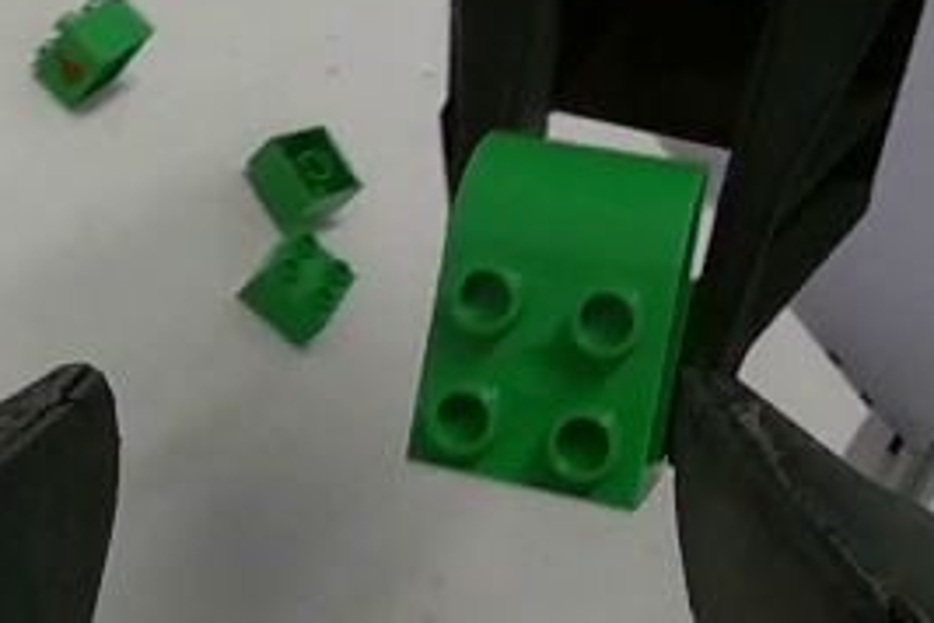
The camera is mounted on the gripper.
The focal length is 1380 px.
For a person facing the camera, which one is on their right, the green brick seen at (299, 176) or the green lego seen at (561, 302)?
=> The green brick.
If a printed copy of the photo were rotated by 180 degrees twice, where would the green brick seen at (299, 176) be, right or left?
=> Left.
